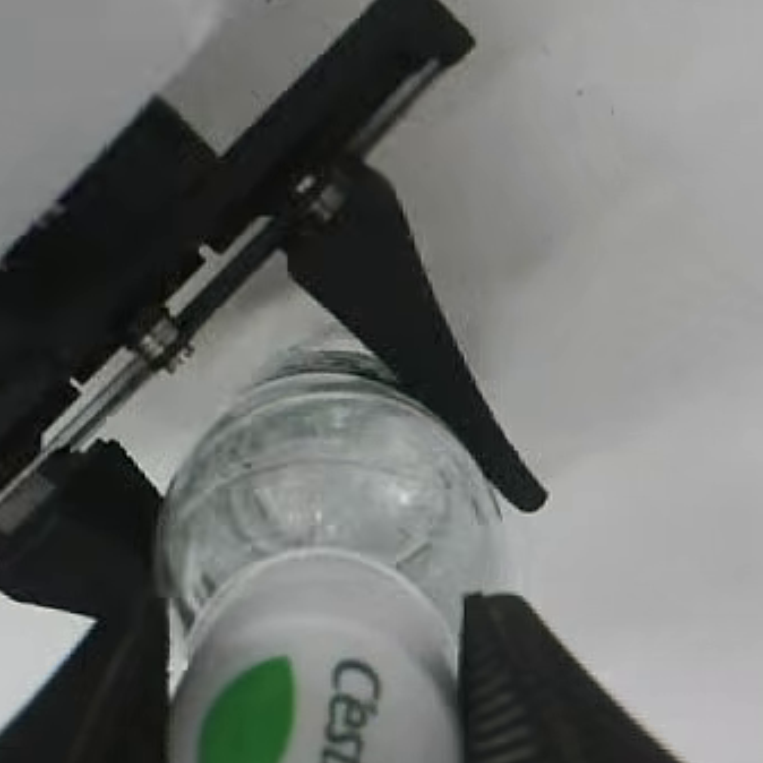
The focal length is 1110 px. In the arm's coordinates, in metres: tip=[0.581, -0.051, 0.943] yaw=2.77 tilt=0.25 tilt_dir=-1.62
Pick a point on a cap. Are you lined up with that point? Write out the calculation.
Cap: pixel (311, 757)
Spot straight below the gripper: (318, 680)
Error right in the picture: about 0.000 m
Error up in the picture: about -0.005 m
Picture right, in the arm's axes = (cos(yaw), sin(yaw)) = (cos(2.77), sin(2.77)) = (-0.932, 0.363)
Picture up, in the arm's axes = (-sin(yaw), cos(yaw)) = (-0.363, -0.932)
Move = error right * picture right + error up * picture up = 0.000 * (-0.932, 0.363) + (-0.005) * (-0.363, -0.932) = (0.002, 0.005) m
Goal = tip + move = (0.581, -0.051) + (0.002, 0.005) = (0.583, -0.046) m
Distance to move = sqrt(0.002^2 + 0.005^2) = 0.005 m
Lined up (within 0.02 m)? 0.005 < 0.02, so yes
